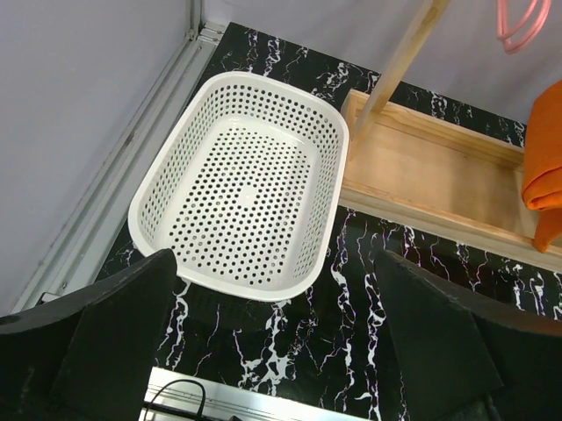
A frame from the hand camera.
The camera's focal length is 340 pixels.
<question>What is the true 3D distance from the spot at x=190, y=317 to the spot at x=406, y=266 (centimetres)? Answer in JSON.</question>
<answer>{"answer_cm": 37}</answer>
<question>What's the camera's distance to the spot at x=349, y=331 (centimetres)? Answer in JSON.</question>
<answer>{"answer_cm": 47}</answer>
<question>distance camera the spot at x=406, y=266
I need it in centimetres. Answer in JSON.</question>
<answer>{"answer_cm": 12}</answer>
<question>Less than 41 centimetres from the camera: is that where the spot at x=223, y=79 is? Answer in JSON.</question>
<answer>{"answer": false}</answer>
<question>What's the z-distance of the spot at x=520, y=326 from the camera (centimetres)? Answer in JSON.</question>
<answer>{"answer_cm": 7}</answer>
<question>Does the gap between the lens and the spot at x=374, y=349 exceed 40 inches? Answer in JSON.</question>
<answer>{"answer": false}</answer>
